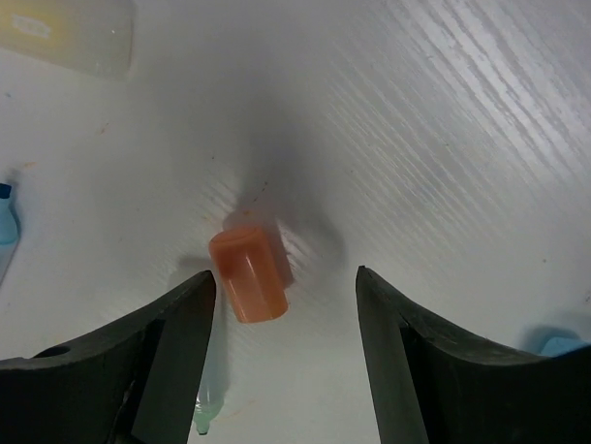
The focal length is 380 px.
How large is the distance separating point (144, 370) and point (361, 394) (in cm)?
14.5

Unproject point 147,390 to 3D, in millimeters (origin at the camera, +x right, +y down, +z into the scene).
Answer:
(-32, 36, 81)

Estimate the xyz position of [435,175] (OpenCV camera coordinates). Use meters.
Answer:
(0.053, -0.017, 0.144)

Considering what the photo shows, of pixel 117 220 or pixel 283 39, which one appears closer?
pixel 283 39

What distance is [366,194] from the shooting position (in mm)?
150

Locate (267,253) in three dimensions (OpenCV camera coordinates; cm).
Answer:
(-1.1, 1.3, 15.6)

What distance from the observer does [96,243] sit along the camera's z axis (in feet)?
0.57

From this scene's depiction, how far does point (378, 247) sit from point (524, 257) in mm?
59

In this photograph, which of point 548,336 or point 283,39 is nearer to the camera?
point 283,39

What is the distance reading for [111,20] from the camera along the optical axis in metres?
0.13

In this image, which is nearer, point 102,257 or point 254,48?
point 254,48

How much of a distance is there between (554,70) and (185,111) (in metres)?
0.13

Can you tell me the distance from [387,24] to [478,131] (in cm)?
4.9

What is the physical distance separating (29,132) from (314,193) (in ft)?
0.39

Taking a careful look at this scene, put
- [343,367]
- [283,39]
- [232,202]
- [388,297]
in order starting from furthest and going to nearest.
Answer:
[343,367] > [232,202] > [283,39] > [388,297]

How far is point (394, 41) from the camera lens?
127mm

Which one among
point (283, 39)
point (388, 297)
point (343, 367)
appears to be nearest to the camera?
point (388, 297)

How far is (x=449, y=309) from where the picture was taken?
0.17m

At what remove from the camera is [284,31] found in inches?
5.07

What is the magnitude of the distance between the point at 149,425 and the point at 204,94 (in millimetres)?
108

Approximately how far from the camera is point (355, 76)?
0.13 meters

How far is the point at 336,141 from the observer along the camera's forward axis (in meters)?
0.14

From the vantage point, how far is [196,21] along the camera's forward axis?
0.13 meters
